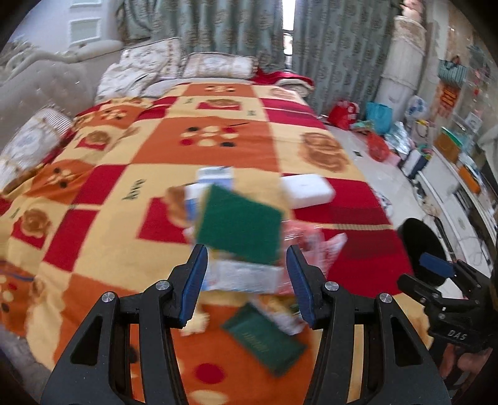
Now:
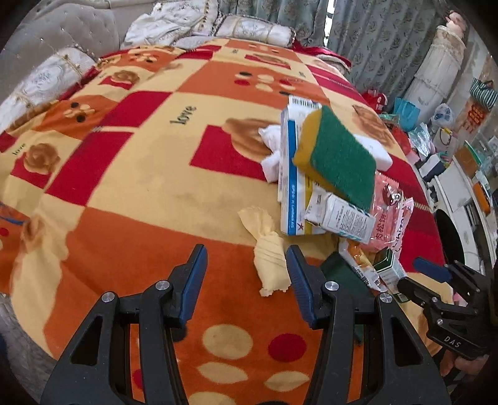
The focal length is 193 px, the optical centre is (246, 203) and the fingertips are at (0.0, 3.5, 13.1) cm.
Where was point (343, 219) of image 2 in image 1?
[240, 278]
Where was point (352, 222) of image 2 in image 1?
[251, 279]
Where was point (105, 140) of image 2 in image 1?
[79, 217]
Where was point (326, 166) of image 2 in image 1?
[215, 238]
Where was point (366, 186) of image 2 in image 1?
[265, 244]
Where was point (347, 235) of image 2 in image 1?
[247, 290]
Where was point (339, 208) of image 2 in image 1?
[236, 270]
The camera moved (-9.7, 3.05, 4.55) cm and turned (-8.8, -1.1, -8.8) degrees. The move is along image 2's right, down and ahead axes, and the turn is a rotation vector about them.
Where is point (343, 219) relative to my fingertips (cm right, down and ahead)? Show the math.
Match in image 1: (240, 278)
Lens distortion: too large to triangulate
Depth by eye ≈ 14.5 cm
Right of the camera ≈ 8.0 cm
Down from the camera ≈ 1.3 cm
From the fingertips = (right, down, depth) - fingertips = (8.0, 1.3, 14.5) - (0.0, 3.5, 13.1) = (8.0, -2.2, 1.4) cm
Would closing now pinch that exact spot? no
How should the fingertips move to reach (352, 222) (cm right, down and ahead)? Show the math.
Match in image 1: (251, 279)
Lens distortion: too large to triangulate
Depth by eye ≈ 14.9 cm
Right of the camera ≈ 9.3 cm
Down from the camera ≈ 1.7 cm
From the fingertips = (right, down, depth) - fingertips = (9.3, 1.7, 14.9) - (0.0, 3.5, 13.1) = (9.3, -1.8, 1.8) cm
Would closing now pinch that exact spot? no
